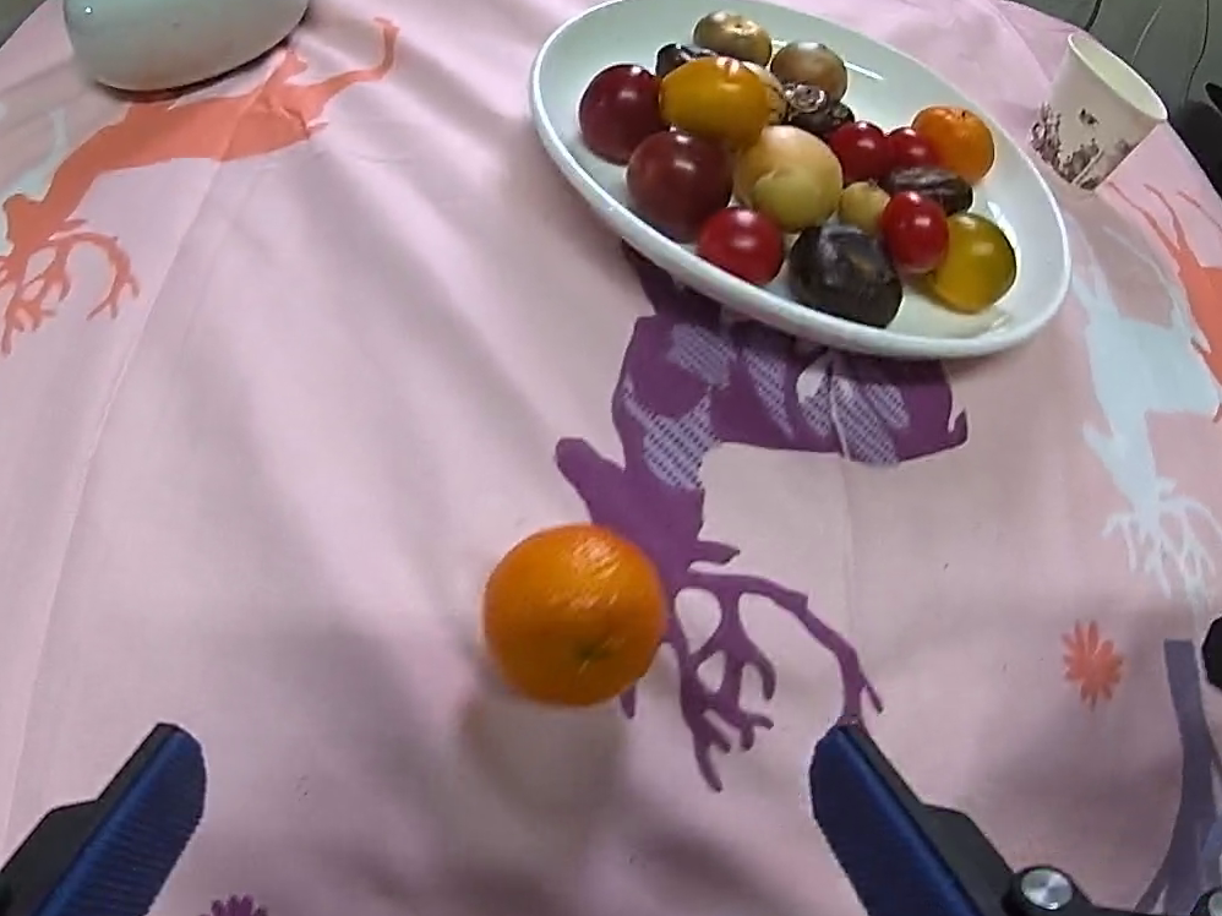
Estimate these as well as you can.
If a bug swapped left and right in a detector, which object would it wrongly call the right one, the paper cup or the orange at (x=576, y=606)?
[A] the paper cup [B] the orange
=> [B]
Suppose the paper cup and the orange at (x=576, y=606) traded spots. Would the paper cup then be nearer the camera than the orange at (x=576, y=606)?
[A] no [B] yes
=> [B]
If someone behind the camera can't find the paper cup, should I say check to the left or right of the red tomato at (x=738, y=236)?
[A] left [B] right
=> [B]
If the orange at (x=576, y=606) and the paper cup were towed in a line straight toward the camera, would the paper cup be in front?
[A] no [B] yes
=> [A]
